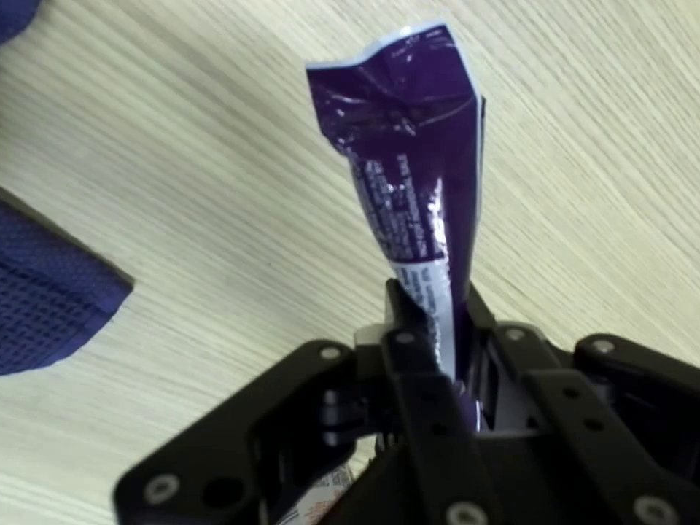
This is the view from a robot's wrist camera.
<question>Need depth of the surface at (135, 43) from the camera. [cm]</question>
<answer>20.0</answer>
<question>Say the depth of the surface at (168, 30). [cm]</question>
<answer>20.2</answer>
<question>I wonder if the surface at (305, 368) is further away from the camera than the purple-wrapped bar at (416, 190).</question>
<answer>no</answer>
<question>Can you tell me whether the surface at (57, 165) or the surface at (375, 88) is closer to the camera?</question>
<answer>surface at (375, 88)</answer>
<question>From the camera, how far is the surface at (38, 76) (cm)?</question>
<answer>19.6</answer>
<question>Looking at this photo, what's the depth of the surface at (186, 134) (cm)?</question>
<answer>22.0</answer>
